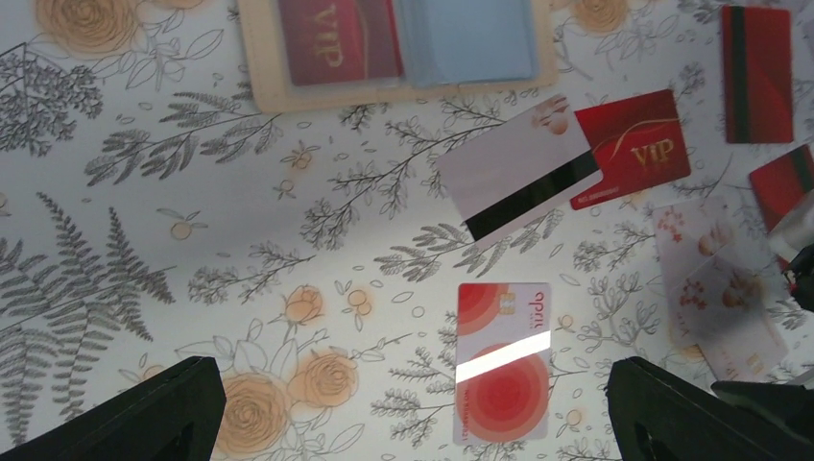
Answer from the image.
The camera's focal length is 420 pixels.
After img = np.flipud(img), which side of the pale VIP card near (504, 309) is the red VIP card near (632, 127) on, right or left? Right
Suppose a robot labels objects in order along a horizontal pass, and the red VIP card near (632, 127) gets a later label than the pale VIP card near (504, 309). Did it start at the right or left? Left
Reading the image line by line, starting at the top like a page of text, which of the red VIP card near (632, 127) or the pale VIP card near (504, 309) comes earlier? The red VIP card
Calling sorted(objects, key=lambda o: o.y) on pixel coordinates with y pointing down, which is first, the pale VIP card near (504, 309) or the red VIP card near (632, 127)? The red VIP card
